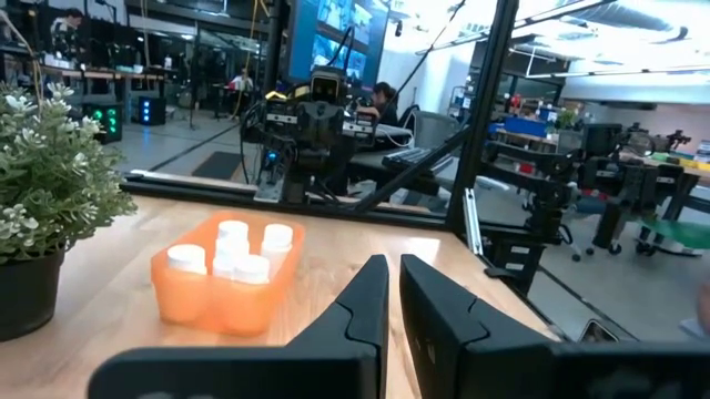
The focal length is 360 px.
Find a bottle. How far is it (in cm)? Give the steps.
Position in the image: (185, 254)
Edges: (168, 259), (204, 259)
Apparent size = 204 - 168 = 36 px
Real size ≈ 3.5 cm
Depth = focal length · real size / apparent size = 360 · 3.5 / 36 = 35.0 cm
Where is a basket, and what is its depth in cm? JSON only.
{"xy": [217, 305], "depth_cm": 36.3}
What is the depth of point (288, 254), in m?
0.456
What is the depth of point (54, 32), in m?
3.880
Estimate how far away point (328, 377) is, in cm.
3.5
